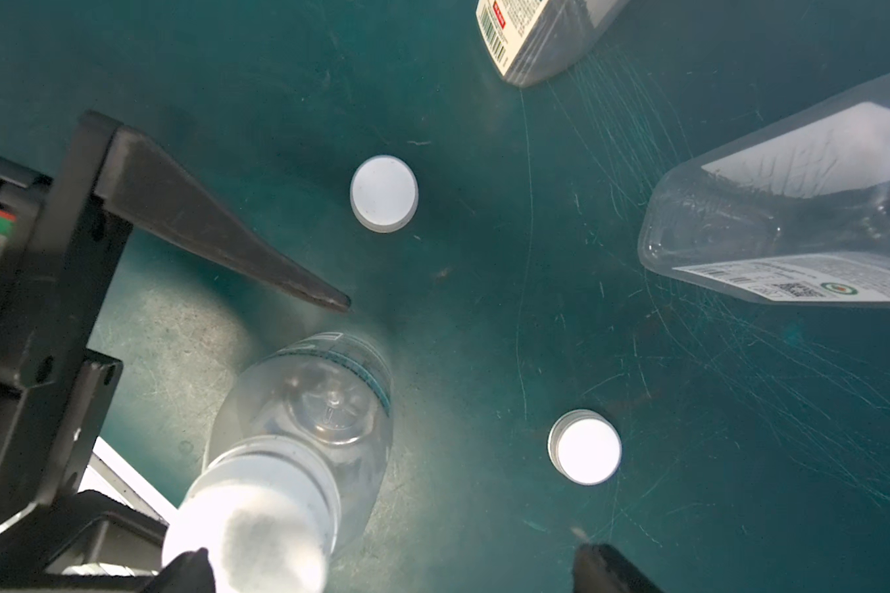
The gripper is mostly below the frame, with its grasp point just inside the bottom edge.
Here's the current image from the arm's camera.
Prompt: hand lined up w/ the large white cap @ column 257, row 513 to within 1cm?
a. Yes
b. No
Response: b

Prompt: How should I move, left or right, to get my gripper in line with the slim bottle @ column 858, row 204?
a. left
b. right
Response: b

Prompt: how far till the fingertips are even with the large white cap @ column 257, row 513
(in cm) Roughly is fine.
Response: 1cm.

Prompt: Give me the range from the camera to the slim bottle @ column 858, row 204.
a. 8cm
b. 15cm
Response: b

